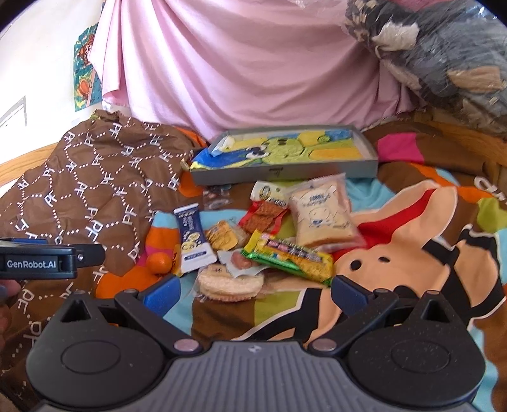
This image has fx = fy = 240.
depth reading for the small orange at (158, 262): 29.1 cm
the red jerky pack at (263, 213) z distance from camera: 36.8 cm
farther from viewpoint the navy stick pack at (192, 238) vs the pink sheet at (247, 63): the pink sheet
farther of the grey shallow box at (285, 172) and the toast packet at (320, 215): the grey shallow box
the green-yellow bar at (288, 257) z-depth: 26.3 cm
